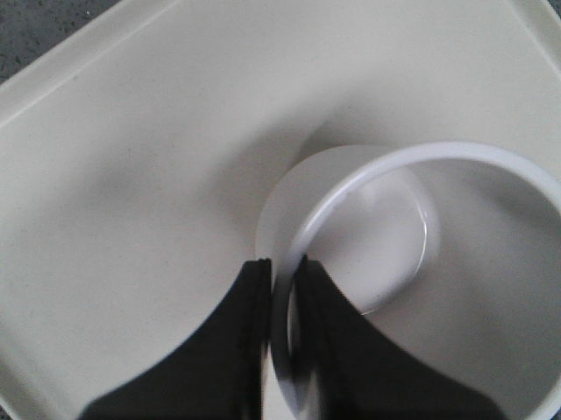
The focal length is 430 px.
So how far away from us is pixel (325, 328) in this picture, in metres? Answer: 0.082
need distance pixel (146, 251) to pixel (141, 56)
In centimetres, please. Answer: 9.0
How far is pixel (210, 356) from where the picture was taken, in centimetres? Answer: 7.3
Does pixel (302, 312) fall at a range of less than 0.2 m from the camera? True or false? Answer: True.
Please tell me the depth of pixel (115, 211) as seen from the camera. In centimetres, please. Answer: 19.7
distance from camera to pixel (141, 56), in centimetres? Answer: 20.0
